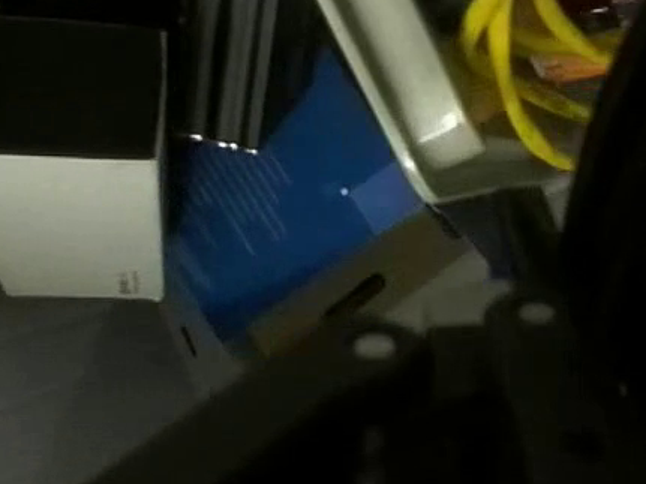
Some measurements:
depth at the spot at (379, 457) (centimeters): 11.8
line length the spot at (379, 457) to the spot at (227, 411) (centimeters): 2.0
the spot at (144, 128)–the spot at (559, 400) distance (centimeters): 25.4
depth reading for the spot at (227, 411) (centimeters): 10.7
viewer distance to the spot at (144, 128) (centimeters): 33.7
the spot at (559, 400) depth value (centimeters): 9.9
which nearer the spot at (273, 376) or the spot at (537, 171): spot at (273, 376)
